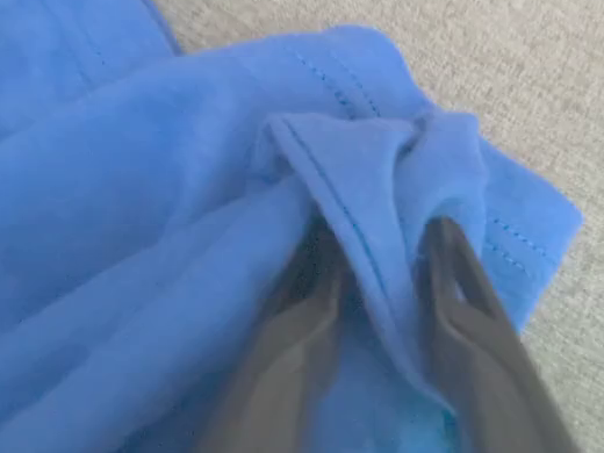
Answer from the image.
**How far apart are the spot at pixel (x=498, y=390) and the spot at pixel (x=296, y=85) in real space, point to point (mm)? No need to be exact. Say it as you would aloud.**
seventy millimetres

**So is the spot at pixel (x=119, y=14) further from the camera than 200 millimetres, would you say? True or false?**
false

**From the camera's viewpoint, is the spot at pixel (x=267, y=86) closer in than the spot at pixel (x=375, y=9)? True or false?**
true

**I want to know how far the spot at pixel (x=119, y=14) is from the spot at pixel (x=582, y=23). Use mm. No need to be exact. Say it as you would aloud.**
one hundred eighteen millimetres

